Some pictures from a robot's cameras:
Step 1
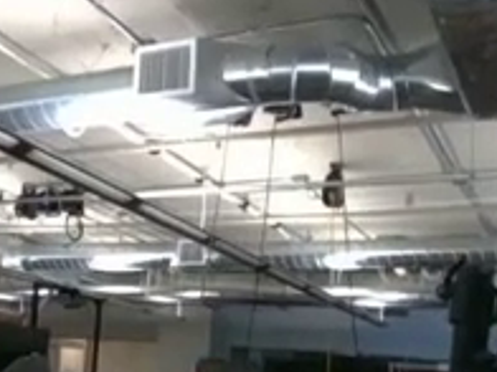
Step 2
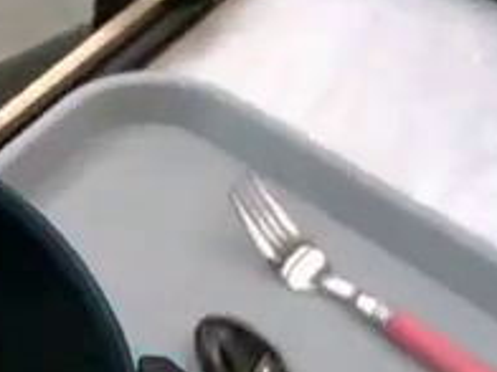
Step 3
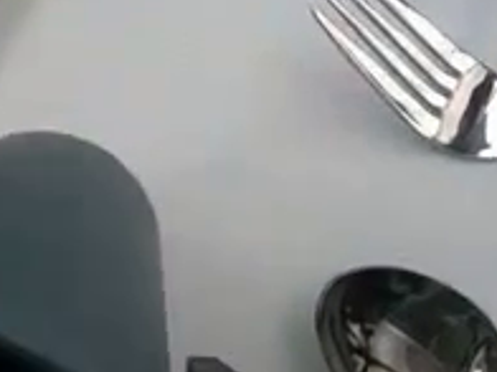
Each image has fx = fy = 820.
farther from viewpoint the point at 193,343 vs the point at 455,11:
The point at 455,11.
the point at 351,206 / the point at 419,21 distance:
0.05 m.
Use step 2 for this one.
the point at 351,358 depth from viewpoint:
0.40 m.
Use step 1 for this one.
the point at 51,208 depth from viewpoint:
5.30 m.
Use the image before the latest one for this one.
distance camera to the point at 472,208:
0.48 m.
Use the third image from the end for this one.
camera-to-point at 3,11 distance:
3.72 m.
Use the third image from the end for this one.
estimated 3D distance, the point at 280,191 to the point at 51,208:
1.52 m.
